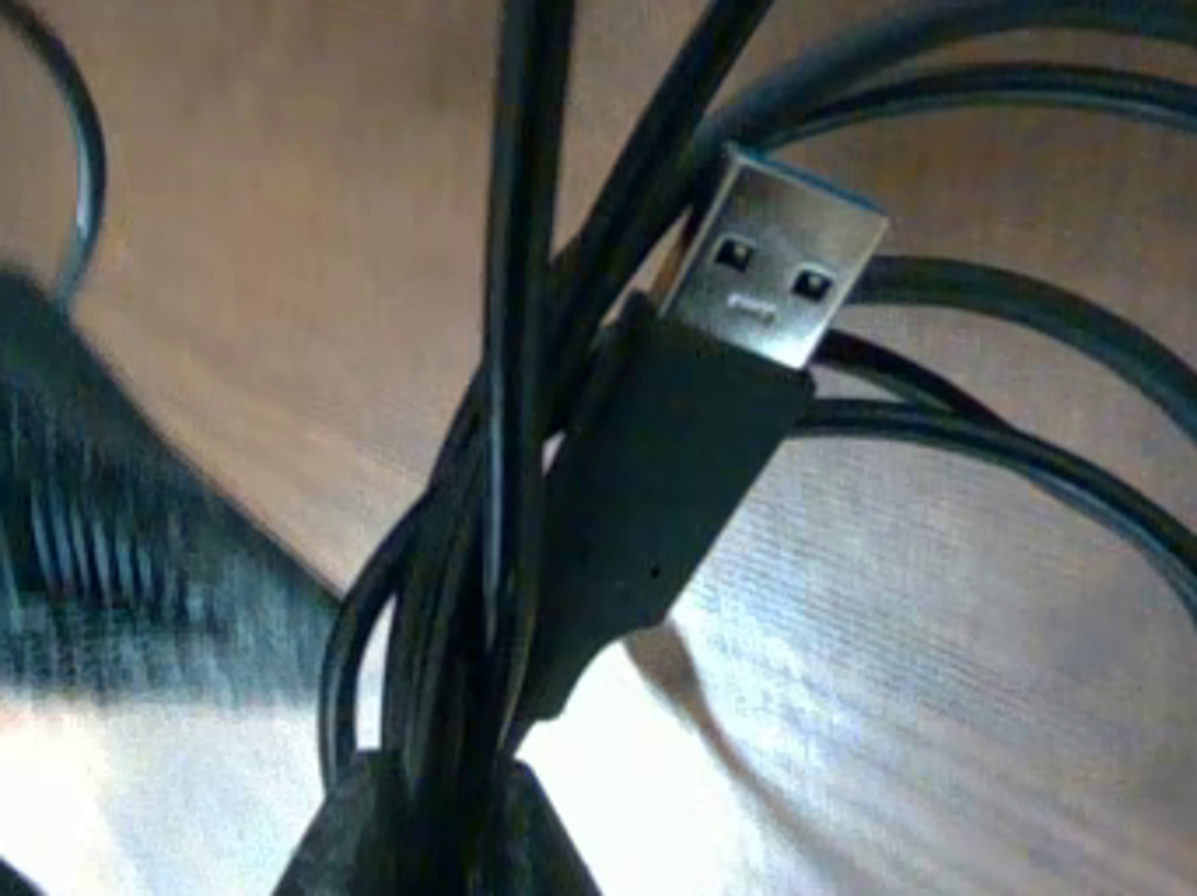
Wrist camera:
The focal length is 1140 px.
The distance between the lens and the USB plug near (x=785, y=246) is 90mm.
